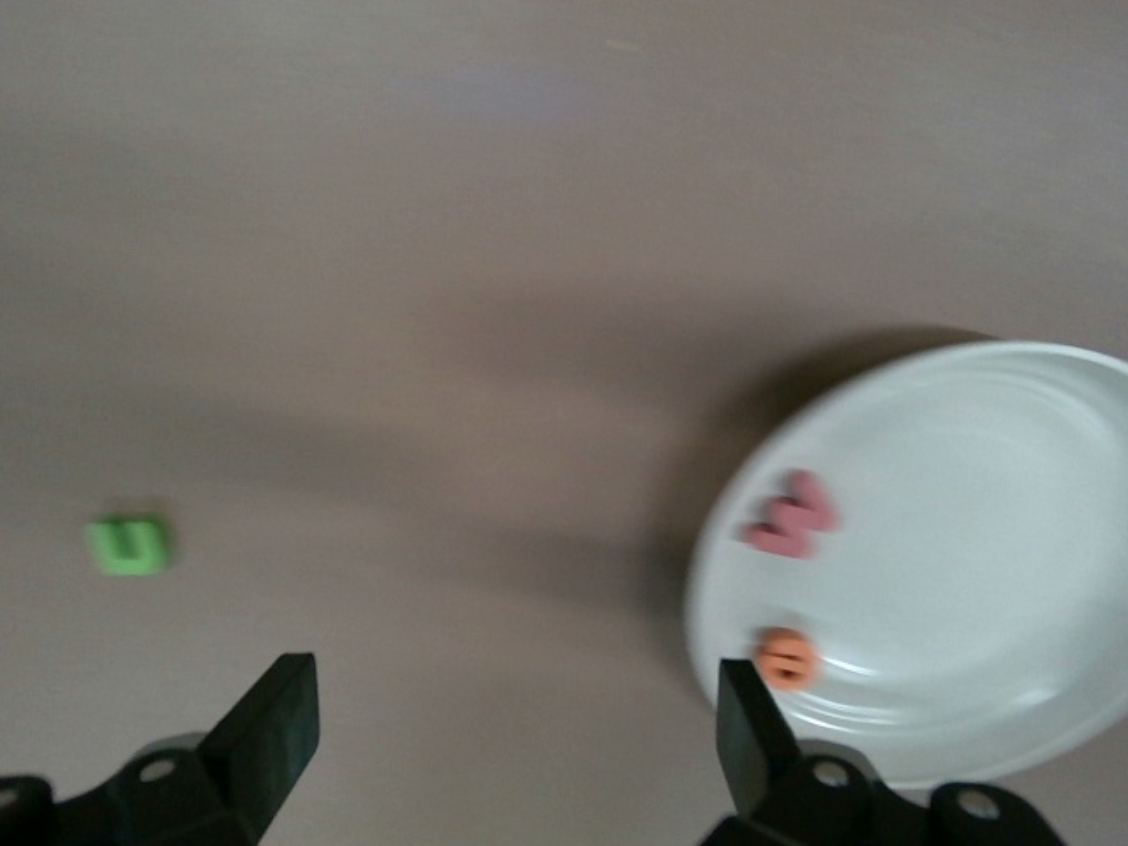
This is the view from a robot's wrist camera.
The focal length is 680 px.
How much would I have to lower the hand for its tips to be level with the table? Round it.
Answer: 0.11 metres
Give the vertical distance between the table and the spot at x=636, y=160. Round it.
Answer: 0.00 metres
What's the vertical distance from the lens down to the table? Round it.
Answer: 0.24 metres
